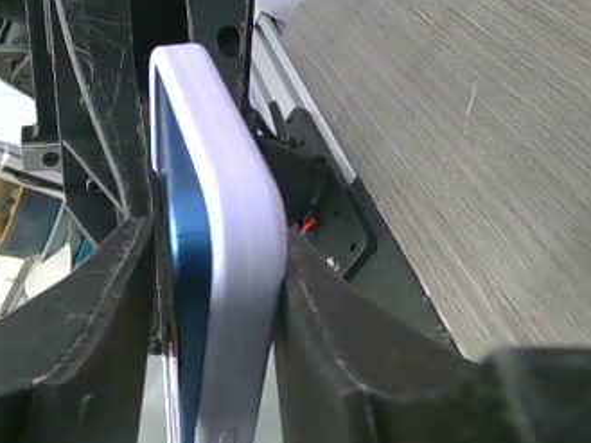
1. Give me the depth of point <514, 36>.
Approximately 44.1 cm
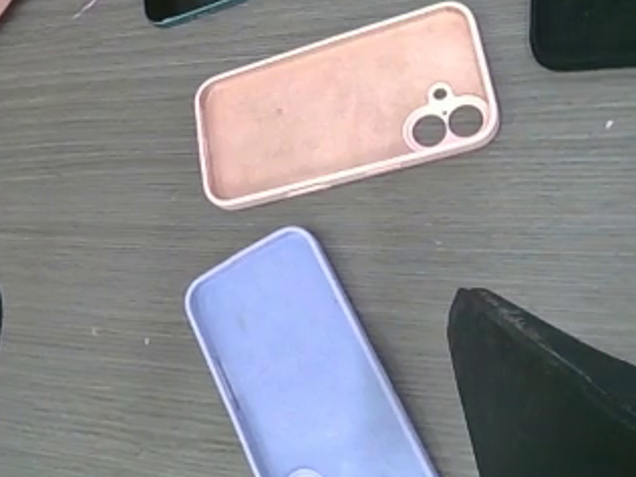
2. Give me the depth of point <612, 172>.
Approximately 35.9 cm
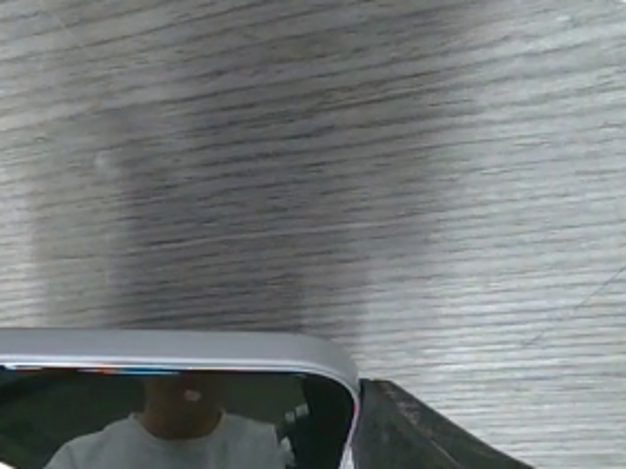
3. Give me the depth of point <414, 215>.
Approximately 17.4 cm
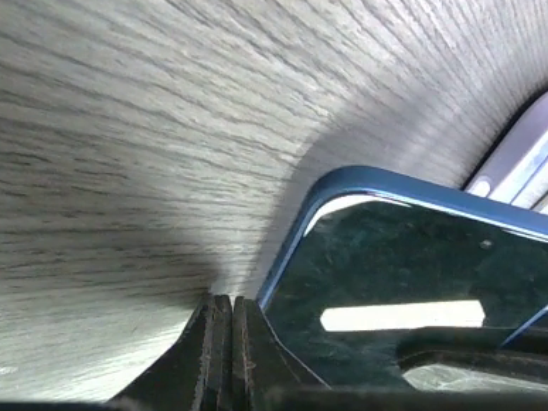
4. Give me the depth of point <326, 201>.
Approximately 12.3 cm
